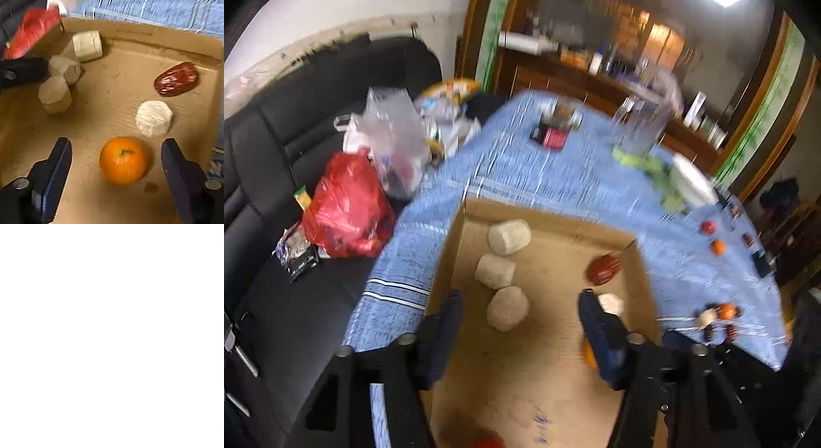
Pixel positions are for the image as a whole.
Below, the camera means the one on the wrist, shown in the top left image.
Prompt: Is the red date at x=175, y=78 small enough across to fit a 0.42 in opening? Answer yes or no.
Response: no

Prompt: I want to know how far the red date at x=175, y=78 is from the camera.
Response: 7.2 in

